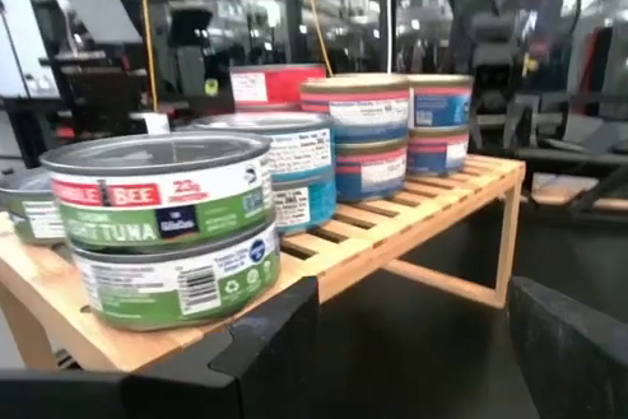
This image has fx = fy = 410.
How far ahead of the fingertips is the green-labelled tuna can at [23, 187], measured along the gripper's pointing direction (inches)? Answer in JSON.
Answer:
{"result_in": 4.7}
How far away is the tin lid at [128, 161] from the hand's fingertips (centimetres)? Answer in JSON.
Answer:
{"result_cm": 11.0}
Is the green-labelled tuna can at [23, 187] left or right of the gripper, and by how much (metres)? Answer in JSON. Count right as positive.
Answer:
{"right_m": -0.199}
